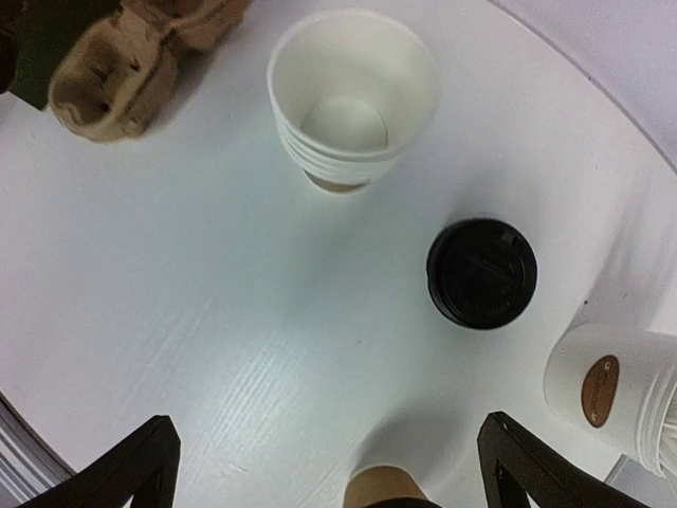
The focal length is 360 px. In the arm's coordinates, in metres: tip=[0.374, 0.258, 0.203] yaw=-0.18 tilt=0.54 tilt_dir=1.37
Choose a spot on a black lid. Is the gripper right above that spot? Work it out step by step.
Black lid: at (482, 269)
Going straight down, the gripper lands at: (326, 337)
Error right in the picture ≈ 0.120 m
Error up in the picture ≈ 0.053 m
Picture right, in the arm's axes = (cos(yaw), sin(yaw)) = (cos(-0.18), sin(-0.18)) = (0.984, -0.179)
Picture up, in the arm's axes = (-sin(yaw), cos(yaw)) = (0.179, 0.984)
Move = error right · picture right + error up · picture up = 0.120 · (0.984, -0.179) + 0.053 · (0.179, 0.984) = (0.128, 0.031) m
New position = tip + move = (0.374, 0.258) + (0.128, 0.031) = (0.502, 0.289) m
Length of the move = √(0.128² + 0.031²) = 0.132 m
Lined up (within 0.02 m)? 0.132 ≥ 0.02, so no
